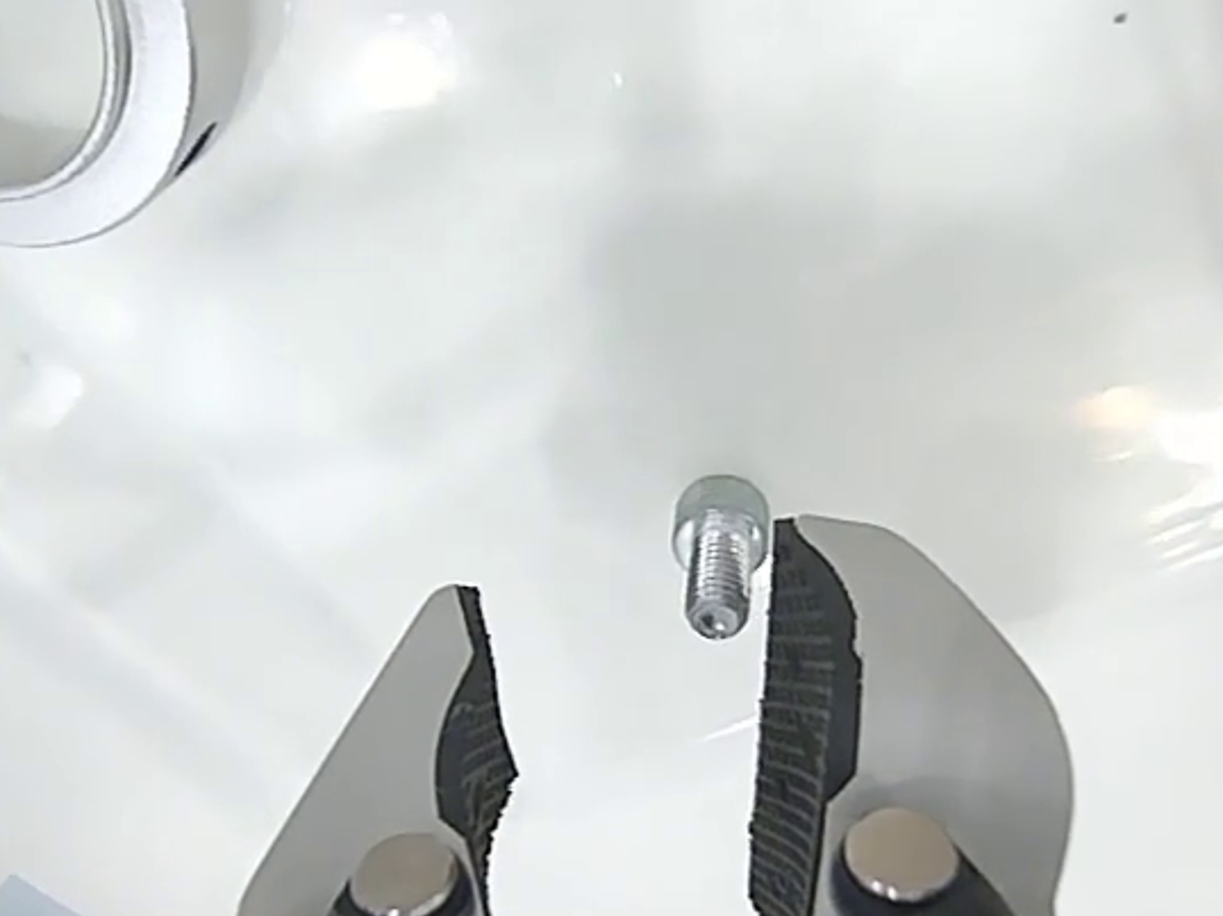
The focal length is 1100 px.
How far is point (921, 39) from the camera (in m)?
0.106
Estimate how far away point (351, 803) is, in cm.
9.5
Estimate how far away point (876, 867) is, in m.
0.085
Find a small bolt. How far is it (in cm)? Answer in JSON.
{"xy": [719, 564], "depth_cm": 13.8}
